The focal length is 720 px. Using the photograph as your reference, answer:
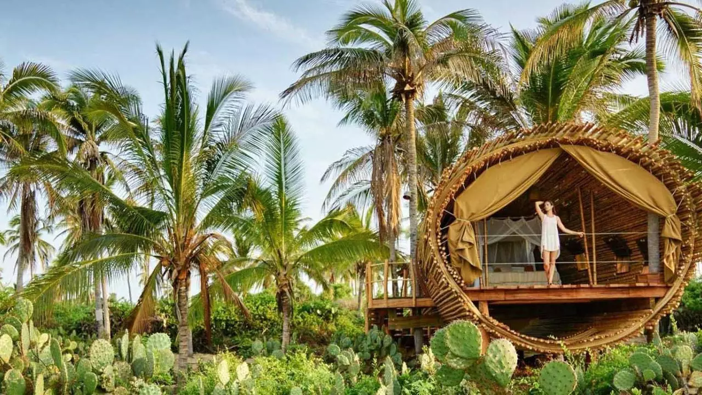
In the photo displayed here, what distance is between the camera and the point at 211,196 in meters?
14.1

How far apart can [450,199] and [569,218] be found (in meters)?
4.33

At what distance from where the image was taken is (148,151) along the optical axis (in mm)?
13734

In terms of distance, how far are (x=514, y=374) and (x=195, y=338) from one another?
11661 mm

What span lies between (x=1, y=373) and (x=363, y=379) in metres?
5.76

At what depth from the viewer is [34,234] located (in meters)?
21.7

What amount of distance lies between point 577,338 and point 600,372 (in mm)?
2622

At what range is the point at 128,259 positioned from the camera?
13.6 meters

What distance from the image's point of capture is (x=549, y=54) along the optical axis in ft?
48.8

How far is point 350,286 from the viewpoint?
45.8 m

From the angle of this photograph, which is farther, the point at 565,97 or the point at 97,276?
the point at 565,97

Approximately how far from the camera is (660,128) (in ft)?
57.3

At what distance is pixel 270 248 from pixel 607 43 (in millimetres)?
9218

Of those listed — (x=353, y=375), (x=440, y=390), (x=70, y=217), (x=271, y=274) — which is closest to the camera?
(x=440, y=390)

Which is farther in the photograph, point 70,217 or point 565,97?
point 70,217

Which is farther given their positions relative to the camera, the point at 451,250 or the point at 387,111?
the point at 387,111

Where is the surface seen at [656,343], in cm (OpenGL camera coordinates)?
(456, -218, -1073)

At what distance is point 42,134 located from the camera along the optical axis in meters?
20.9

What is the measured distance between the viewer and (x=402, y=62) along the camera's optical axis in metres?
16.7

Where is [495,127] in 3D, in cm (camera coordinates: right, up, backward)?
(368, 180, -1833)

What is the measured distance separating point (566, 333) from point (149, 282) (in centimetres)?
837

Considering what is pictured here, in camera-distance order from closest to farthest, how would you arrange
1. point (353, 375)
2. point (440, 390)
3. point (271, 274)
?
point (440, 390), point (353, 375), point (271, 274)

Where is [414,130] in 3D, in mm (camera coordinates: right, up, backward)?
(1600, 1682, -18000)
